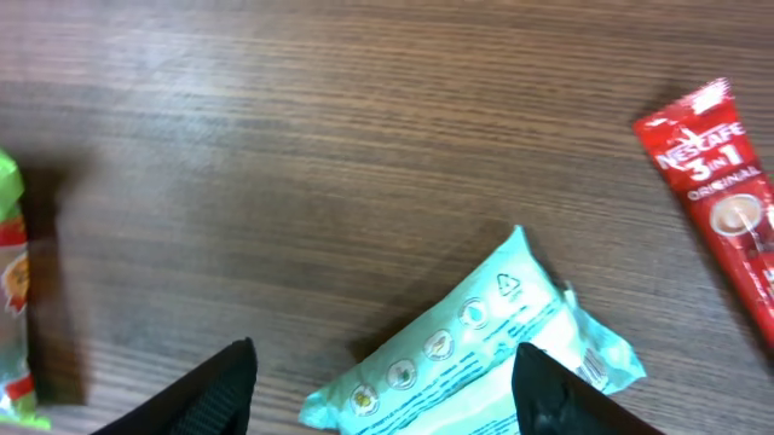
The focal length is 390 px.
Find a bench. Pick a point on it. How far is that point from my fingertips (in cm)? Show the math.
Where the fingertips would meet: at (382, 360), depth ≈ 9.5 cm
Bench: at (302, 121), depth ≈ 19.0 cm
Ahead = object depth - fingertip depth = 19.0 - 9.5 = 9.5 cm
Right of the fingertips ≈ -3.9 cm
Down from the fingertips ≈ -8.1 cm
Total distance = √(ahead² + right² + down²) = √(9.5² + (-3.9)² + (-8.1)²) = 13.1 cm
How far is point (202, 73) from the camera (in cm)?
19.5
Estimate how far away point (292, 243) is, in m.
0.192
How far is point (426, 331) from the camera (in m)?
0.160
